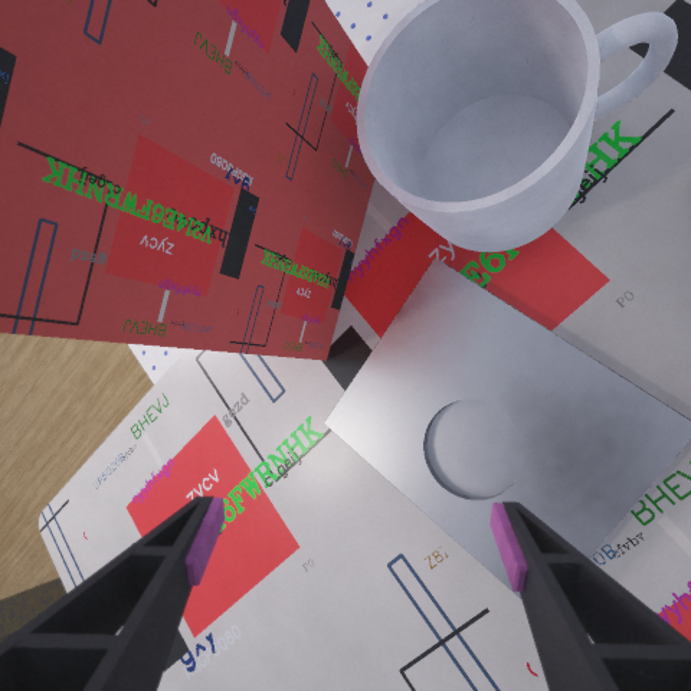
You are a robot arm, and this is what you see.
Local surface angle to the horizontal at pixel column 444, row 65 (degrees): 87
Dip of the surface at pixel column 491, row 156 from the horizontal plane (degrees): 0
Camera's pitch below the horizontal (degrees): 64
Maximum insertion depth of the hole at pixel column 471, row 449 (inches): 0.3
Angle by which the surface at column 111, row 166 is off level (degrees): 90
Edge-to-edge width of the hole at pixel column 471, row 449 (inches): 2.1
